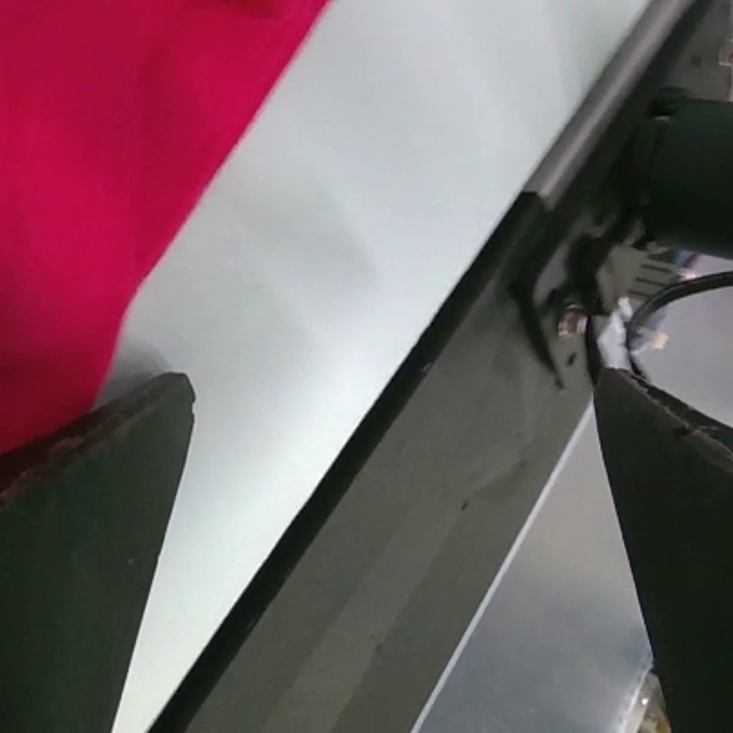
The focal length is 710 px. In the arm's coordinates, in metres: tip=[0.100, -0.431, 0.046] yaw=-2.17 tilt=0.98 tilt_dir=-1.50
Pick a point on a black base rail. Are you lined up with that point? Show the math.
Black base rail: at (409, 534)
Going straight down, the gripper lands at: (273, 343)
Error right in the picture ≈ 0.051 m
Error up in the picture ≈ -0.087 m
Picture right, in the arm's axes = (cos(yaw), sin(yaw)) = (cos(-2.17), sin(-2.17)) = (-0.564, -0.826)
Picture up, in the arm's axes = (-sin(yaw), cos(yaw)) = (0.826, -0.564)
Move = error right · picture right + error up · picture up = 0.051 · (-0.564, -0.826) + (-0.087) · (0.826, -0.564) = (-0.101, 0.007) m
Target = tip + move = (0.100, -0.431) + (-0.101, 0.007) = (-0.001, -0.424) m
Length of the move = √((-0.101)² + 0.007²) = 0.101 m
Lined up (within 0.02 m)? 0.101 ≥ 0.02, so no
